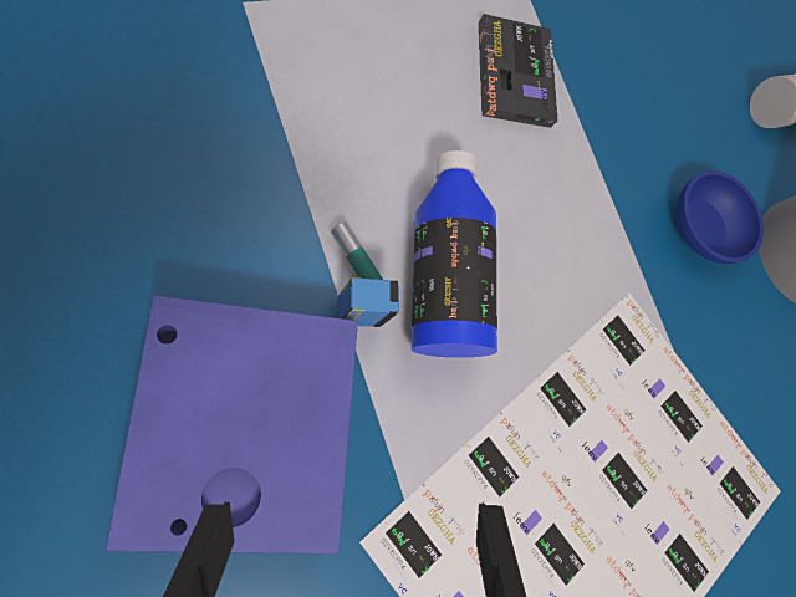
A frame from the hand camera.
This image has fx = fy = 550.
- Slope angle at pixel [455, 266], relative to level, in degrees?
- 21°.
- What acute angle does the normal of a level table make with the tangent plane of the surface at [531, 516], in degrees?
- 90°.
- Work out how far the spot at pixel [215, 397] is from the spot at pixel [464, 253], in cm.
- 18 cm.
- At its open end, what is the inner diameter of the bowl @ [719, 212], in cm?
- 8 cm.
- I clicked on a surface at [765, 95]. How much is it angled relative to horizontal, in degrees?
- 90°.
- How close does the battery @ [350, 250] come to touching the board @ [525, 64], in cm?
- 16 cm.
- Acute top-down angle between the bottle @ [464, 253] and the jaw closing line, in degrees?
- 88°.
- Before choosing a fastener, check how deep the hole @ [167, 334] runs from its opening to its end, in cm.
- 2 cm.
